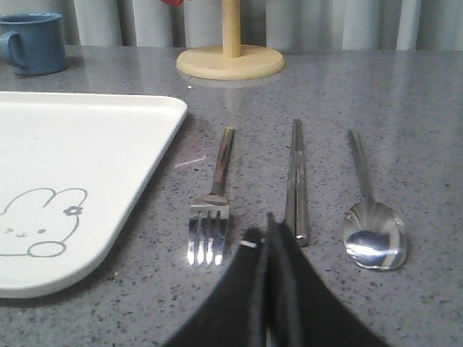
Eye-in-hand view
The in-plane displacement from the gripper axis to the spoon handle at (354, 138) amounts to 0.078m to the right and 0.062m down.
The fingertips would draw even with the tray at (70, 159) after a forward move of 0.218m.
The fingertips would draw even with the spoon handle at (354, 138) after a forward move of 0.263m.
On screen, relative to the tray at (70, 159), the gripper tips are lower.
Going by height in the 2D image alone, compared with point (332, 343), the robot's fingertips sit higher.
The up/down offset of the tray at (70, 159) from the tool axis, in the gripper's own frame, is 0.064m down.
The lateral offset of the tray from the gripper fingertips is 0.154m to the left.
